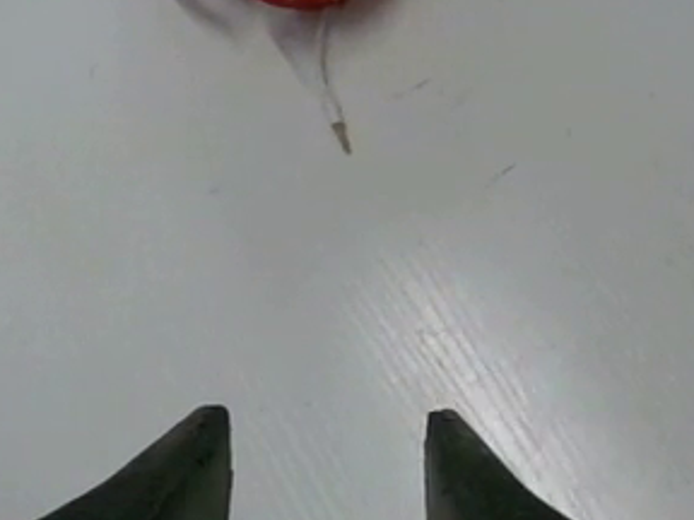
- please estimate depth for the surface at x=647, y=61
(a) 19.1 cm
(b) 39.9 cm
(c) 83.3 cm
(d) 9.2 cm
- b
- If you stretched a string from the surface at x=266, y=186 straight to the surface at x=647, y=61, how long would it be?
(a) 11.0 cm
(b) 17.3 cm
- b
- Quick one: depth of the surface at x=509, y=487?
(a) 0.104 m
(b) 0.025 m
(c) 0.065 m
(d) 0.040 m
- a
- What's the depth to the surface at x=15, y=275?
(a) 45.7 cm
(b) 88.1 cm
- a
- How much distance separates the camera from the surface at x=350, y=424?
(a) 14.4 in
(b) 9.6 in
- a
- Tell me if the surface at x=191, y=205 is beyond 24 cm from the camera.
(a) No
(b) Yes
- b
